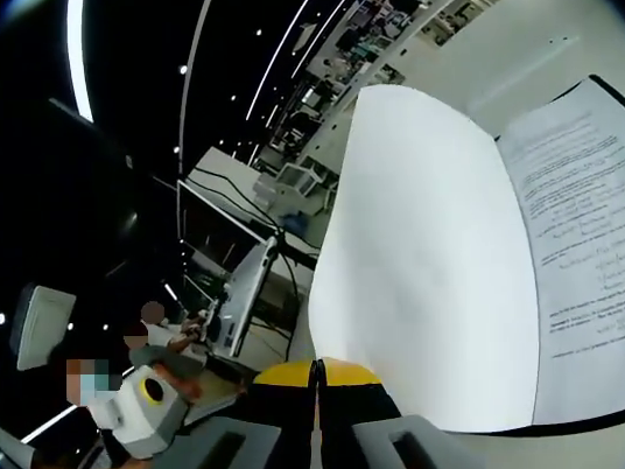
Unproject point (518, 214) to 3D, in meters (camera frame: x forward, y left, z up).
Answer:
(0.165, -0.185, 0.023)

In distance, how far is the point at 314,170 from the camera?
10.491 feet

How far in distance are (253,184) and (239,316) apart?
3.629 meters

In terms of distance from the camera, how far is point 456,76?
0.424 m

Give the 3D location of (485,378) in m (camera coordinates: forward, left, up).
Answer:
(0.117, -0.122, -0.097)

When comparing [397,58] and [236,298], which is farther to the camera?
[397,58]

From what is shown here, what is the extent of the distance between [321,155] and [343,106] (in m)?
0.681

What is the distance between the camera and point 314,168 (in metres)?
3.217

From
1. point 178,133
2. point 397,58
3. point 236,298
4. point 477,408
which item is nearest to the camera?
point 477,408

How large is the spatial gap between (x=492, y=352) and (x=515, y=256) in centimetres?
8.2

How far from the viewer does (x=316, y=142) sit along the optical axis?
2.910 meters

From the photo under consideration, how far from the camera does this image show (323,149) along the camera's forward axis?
2.774 meters

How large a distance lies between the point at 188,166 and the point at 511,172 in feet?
16.178

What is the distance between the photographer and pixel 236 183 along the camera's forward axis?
4.226m

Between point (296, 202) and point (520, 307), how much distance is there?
358.0cm

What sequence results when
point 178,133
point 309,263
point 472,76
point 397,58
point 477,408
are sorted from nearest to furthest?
point 477,408 → point 472,76 → point 309,263 → point 397,58 → point 178,133

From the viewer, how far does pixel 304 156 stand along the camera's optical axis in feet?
10.513

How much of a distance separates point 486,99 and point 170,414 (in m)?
0.582

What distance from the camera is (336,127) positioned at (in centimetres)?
245.9

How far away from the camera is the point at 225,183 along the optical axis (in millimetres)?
4209

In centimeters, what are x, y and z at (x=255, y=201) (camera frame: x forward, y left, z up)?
(416.1, 97.3, 58.2)

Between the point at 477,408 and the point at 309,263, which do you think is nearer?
the point at 477,408

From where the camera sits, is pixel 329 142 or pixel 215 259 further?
pixel 329 142
